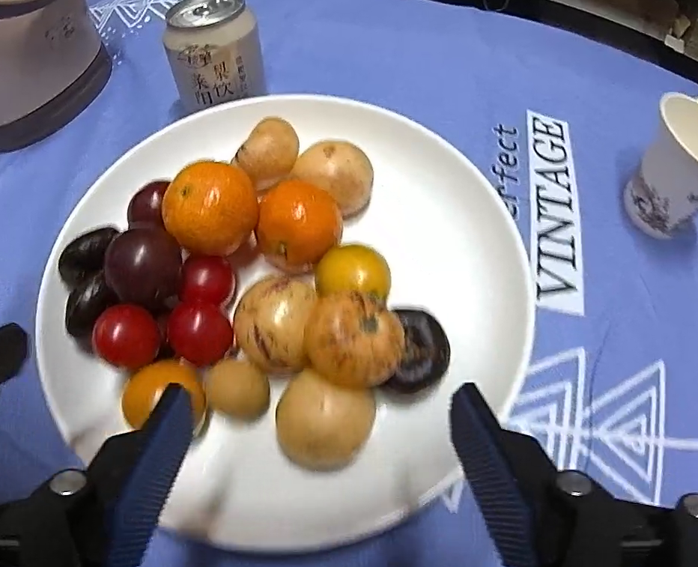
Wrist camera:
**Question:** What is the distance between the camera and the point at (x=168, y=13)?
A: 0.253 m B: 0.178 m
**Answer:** A

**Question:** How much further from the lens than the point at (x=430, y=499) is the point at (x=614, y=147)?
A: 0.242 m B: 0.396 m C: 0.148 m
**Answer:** C

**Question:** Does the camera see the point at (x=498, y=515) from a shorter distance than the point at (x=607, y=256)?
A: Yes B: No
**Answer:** A

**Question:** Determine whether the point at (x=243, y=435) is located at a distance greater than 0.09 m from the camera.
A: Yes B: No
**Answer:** A

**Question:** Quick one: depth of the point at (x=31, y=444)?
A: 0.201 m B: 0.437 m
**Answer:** A

